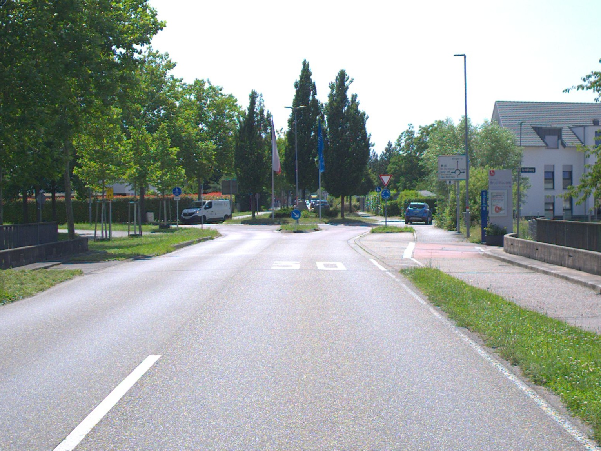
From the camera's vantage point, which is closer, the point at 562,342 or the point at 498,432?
the point at 498,432

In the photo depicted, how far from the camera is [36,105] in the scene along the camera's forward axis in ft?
132

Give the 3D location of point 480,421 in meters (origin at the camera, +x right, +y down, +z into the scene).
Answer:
(1.20, 1.30, 8.96)

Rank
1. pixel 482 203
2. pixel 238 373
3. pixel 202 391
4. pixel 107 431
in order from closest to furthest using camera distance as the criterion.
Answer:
pixel 107 431 < pixel 202 391 < pixel 238 373 < pixel 482 203

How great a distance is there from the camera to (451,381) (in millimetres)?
10974

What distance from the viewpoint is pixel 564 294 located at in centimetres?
2219

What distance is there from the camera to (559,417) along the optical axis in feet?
30.3

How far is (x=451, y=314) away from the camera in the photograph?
693 inches

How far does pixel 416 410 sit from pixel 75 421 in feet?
7.81

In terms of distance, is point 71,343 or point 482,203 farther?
point 482,203

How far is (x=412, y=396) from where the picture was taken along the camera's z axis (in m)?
10.2

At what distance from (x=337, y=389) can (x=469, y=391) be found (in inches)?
40.7

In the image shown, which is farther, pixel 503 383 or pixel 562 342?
pixel 562 342

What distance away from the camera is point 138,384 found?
1070 centimetres

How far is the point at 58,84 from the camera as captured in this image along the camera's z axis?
4520 cm

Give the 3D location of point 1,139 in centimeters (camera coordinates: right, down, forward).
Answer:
(-872, -251, 3930)

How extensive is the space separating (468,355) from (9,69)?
28.5 metres

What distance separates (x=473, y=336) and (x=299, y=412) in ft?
18.2

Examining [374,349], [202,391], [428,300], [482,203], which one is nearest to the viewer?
[202,391]

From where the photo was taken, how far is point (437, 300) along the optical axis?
1991 centimetres

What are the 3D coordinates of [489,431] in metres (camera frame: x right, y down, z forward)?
(1.22, 1.32, 8.67)

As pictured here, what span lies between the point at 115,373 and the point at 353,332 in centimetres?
435

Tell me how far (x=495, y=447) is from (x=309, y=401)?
2.08 metres
